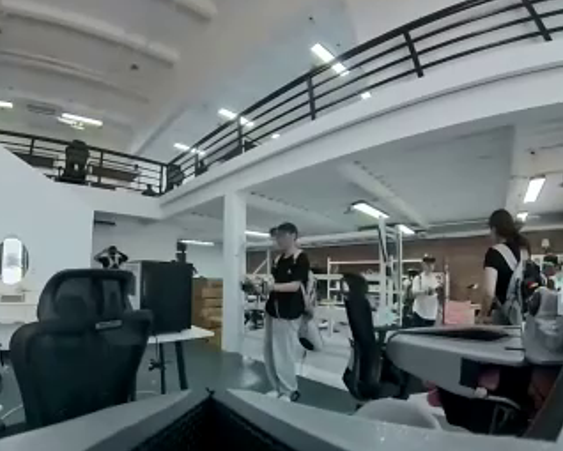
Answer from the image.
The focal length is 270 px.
For this image, determine the depth of the point at x=317, y=78.
(a) 6.62 m (b) 3.32 m
Answer: (b) 3.32 m
Estimate how far from the lens the point at x=337, y=32 is.
(a) 3.14 m (b) 4.52 m
Answer: (b) 4.52 m
Quick one: depth of the point at x=64, y=105?
(a) 2.53 m (b) 0.69 m (c) 1.32 m (d) 4.84 m
Answer: (d) 4.84 m
What is the distance between the camera and the point at x=161, y=211?
(a) 13.45 m (b) 8.30 m (c) 5.12 m (d) 3.16 m
Answer: (c) 5.12 m
